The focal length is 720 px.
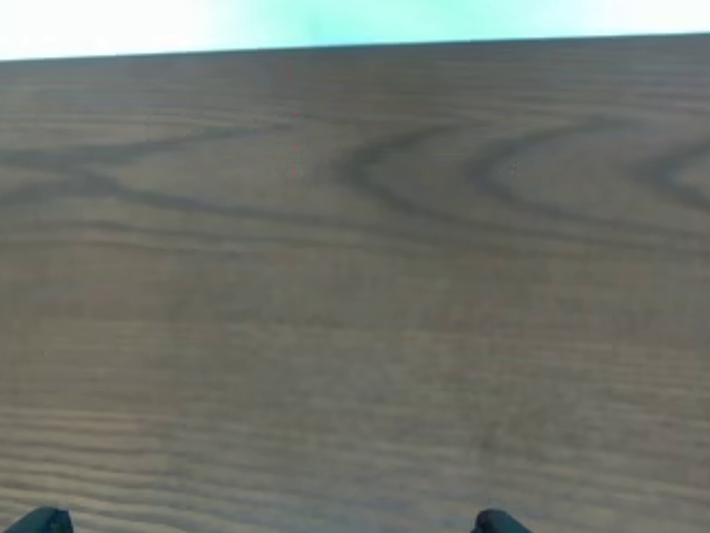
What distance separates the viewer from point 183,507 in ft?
1.454

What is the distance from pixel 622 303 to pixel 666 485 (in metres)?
0.111

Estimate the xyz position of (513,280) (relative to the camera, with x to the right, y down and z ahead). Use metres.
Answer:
(0.100, 0.010, 0.480)

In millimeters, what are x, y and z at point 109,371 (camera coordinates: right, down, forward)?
(-167, 71, 472)

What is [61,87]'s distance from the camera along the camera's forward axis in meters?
0.542

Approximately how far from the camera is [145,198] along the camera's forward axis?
1.672ft

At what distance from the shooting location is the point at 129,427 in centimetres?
46.0

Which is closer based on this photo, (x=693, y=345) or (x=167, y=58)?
(x=693, y=345)

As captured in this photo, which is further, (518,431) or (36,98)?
(36,98)

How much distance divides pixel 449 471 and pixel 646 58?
12.22 inches

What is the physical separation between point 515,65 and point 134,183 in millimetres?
283

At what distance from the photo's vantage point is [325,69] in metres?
0.534

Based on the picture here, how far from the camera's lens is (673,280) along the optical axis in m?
0.476

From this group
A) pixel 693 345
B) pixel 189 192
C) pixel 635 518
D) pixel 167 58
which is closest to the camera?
pixel 635 518

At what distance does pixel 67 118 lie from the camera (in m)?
0.534

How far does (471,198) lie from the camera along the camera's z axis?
1.634 ft

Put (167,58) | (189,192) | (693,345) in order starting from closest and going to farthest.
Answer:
1. (693,345)
2. (189,192)
3. (167,58)

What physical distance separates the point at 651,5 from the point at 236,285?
0.329 metres

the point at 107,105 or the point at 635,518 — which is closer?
the point at 635,518

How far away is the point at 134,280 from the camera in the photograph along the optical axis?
0.491m

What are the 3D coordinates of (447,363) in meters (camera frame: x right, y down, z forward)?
(0.057, 0.061, 0.465)

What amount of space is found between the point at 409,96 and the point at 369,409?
222 mm

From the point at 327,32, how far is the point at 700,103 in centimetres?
25.5
